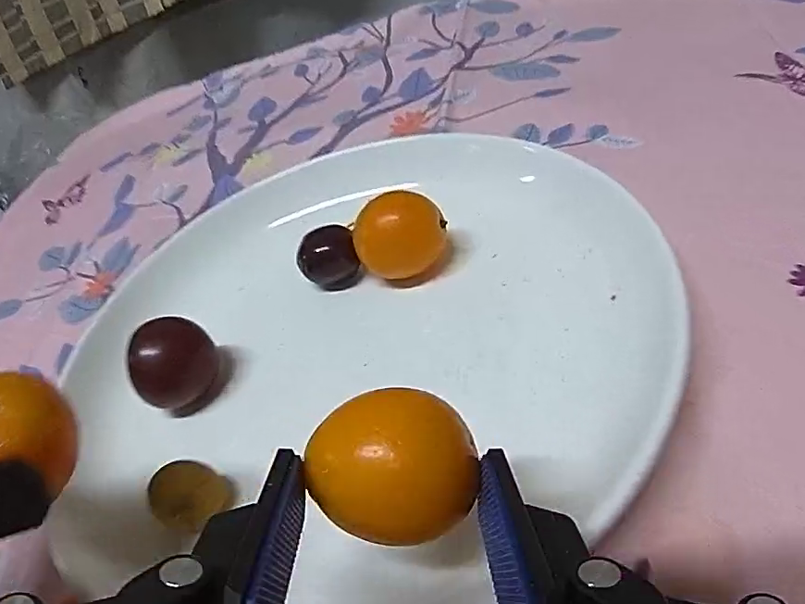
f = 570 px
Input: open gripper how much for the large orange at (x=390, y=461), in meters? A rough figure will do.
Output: 0.03 meters or so.
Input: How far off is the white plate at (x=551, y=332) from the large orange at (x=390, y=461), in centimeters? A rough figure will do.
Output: 11 centimeters or so.
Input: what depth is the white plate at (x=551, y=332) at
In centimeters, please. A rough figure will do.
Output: The depth is 20 centimeters.
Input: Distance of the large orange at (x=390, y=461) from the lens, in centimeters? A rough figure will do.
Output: Estimated at 11 centimeters.
